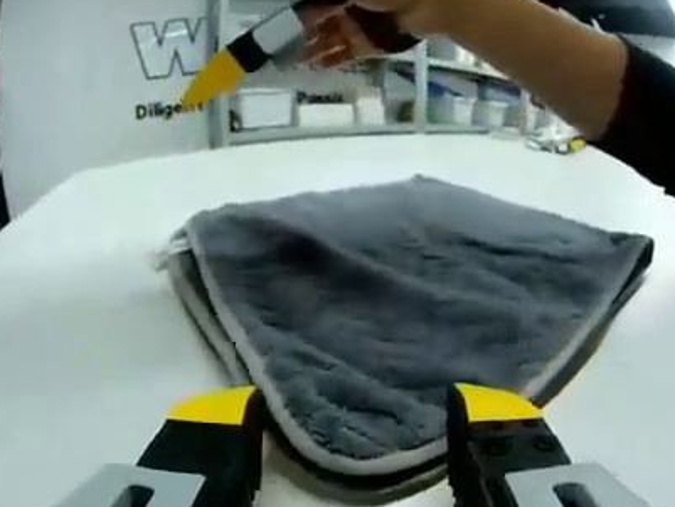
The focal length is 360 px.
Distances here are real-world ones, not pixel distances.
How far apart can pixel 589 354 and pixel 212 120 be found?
2.714 metres

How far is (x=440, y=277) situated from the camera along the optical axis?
0.237m

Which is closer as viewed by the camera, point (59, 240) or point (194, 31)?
point (59, 240)

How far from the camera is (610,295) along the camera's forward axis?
0.602ft

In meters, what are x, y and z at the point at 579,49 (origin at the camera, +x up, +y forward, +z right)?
(0.142, 0.179, 0.172)

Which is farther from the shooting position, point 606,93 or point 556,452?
point 606,93

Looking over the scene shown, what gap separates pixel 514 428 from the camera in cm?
8.1

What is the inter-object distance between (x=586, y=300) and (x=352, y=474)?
0.184m

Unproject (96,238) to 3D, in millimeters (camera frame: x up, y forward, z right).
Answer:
(13, 330, -266)

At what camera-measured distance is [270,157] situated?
78.8 centimetres

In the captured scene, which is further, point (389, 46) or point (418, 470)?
point (389, 46)

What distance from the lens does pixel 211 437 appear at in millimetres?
83

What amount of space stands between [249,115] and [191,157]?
1.574 m

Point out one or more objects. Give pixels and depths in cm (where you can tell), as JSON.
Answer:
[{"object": "white table", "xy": [24, 320]}, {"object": "folded grey towel", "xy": [394, 287], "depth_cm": 22.2}]

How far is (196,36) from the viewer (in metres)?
2.158

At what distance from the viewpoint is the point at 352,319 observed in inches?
7.76

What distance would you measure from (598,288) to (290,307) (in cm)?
20.9

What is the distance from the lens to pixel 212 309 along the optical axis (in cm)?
20.5
